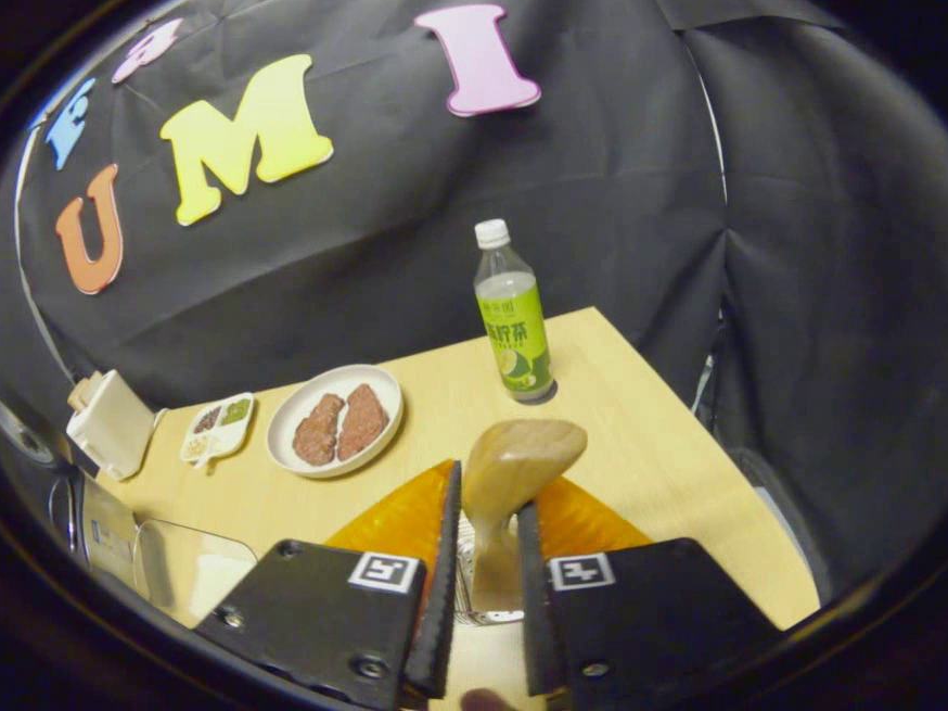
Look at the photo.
Q: the green bottle how wide
[centimetres]
A: Roughly 6.0 cm
Q: How far is it from the small divided dish at pixel (218, 429) over to the wooden table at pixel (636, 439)? [centimetres]
A: Roughly 60.8 cm
Q: Can you tell how far the small divided dish is from the camera? [centimetres]
A: Roughly 43.2 cm
